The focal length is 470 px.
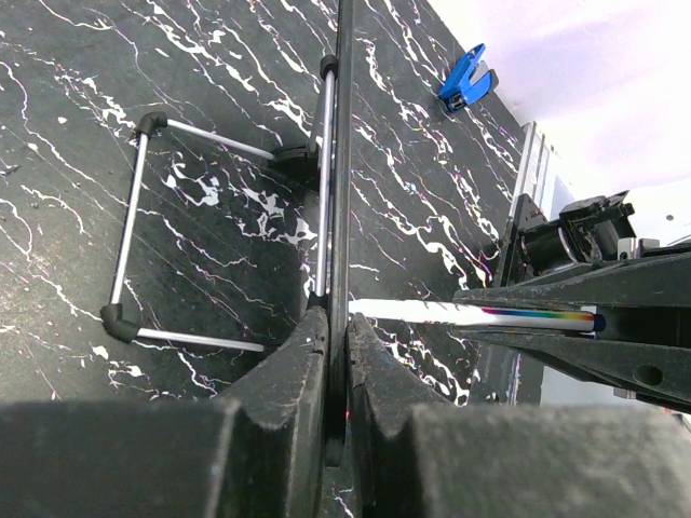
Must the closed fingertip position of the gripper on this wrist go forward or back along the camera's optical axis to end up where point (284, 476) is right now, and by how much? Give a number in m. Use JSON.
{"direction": "back", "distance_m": 0.097}

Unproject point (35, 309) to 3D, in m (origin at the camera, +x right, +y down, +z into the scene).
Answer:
(-0.168, 0.027, 0.249)

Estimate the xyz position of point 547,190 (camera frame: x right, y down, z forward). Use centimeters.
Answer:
(33.1, -11.2, 76.3)

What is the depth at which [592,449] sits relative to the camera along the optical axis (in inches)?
1.20

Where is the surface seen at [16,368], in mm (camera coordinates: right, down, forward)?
(-169, 56, 236)

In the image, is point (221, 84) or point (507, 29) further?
point (507, 29)

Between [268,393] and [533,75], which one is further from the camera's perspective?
[533,75]

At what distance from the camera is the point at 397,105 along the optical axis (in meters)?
0.546

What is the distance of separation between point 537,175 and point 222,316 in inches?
24.13

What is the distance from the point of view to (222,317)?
1.048 ft

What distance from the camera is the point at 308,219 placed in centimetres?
39.9

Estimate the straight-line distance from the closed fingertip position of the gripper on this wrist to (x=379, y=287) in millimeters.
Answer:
283

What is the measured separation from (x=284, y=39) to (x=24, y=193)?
284mm

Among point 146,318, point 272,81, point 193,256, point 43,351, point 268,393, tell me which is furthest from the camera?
point 272,81

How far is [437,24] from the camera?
68.7 centimetres

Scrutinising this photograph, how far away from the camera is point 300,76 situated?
44.8 centimetres

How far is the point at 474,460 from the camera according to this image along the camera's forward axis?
3.0 centimetres

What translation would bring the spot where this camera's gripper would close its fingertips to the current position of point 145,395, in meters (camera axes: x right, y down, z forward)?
(-0.114, 0.061, 0.122)

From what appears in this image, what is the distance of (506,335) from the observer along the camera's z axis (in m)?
0.212

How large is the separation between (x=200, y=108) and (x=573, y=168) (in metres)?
0.711

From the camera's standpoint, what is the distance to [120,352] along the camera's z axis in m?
0.270

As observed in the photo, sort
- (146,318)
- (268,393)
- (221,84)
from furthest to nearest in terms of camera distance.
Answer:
(221,84) → (146,318) → (268,393)

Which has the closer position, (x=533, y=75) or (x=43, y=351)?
(x=43, y=351)

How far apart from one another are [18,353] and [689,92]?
2.836ft

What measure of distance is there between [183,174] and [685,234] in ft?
1.649

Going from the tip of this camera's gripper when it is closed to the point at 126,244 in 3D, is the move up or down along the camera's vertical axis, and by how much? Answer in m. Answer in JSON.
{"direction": "up", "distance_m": 0.028}

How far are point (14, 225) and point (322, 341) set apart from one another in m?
0.233
